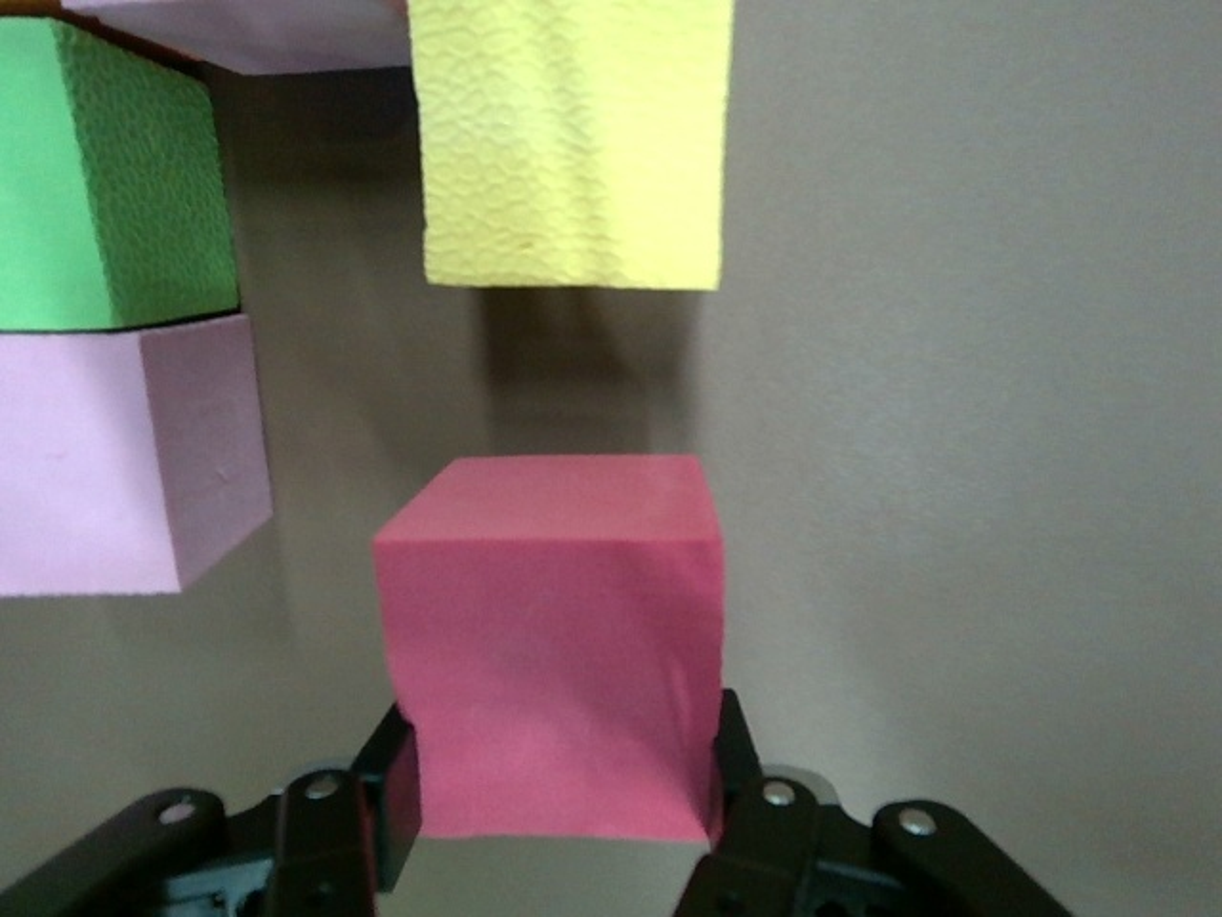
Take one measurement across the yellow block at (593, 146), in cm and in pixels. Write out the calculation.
Real span ≈ 5.8 cm
Opposite edges: (421, 146), (724, 146)
Span in the image = 724 - 421 = 303 px
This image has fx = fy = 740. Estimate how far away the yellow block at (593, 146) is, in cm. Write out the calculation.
Distance = focal length × real span / span in the image = 740 × 5.8 / 303 = 14.2 cm
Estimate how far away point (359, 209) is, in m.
0.206
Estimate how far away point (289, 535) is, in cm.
23.6
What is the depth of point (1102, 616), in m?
0.221
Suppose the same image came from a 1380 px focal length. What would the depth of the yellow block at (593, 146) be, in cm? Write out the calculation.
Distance = focal length × real span / span in the image = 1380 × 5.8 / 303 = 26.4 cm
